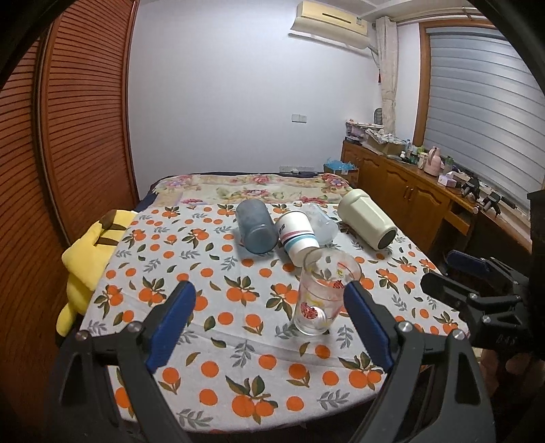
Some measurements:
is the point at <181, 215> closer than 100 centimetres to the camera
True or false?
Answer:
True
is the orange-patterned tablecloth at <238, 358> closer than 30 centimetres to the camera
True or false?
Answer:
True
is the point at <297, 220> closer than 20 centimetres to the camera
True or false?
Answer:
False
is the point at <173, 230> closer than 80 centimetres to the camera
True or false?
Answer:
True
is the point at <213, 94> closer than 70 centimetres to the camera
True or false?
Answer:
False
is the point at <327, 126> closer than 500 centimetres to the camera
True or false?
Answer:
True
